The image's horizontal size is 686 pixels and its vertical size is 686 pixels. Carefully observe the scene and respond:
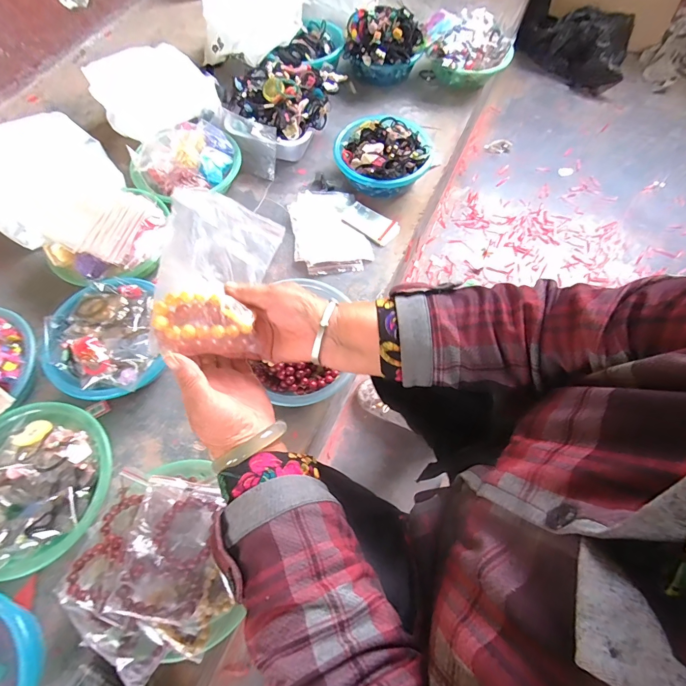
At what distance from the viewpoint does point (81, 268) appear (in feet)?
2.215

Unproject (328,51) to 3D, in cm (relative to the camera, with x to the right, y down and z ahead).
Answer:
(-4.0, -83.1, 102.6)

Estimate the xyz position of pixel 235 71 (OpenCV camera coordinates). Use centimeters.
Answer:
(-33.0, -83.1, 110.0)

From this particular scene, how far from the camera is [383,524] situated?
42.4 centimetres

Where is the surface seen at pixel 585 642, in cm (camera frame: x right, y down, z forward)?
(9.4, 11.6, 13.9)

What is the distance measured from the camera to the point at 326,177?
88.8 cm

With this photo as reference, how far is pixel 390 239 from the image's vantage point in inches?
31.63

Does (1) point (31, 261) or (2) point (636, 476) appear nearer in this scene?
(2) point (636, 476)

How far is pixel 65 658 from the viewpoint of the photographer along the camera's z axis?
1.695ft

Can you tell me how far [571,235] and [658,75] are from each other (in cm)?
85.5

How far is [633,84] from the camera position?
4.280ft

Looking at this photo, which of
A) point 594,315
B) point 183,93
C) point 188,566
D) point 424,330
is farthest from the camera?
point 183,93

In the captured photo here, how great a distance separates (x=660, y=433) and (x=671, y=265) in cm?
113.6

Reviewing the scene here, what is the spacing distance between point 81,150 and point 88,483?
0.818 meters

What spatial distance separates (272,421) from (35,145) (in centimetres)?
99.9

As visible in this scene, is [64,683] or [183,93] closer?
[64,683]

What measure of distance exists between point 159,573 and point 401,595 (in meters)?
0.306

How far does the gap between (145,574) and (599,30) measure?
1941mm

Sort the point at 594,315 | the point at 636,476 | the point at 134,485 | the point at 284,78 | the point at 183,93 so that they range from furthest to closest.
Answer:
the point at 183,93, the point at 284,78, the point at 134,485, the point at 594,315, the point at 636,476

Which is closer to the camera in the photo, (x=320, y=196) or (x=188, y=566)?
(x=188, y=566)

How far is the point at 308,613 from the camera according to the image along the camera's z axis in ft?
0.833

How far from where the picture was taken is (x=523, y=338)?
1.025 feet

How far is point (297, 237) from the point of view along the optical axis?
0.798 metres
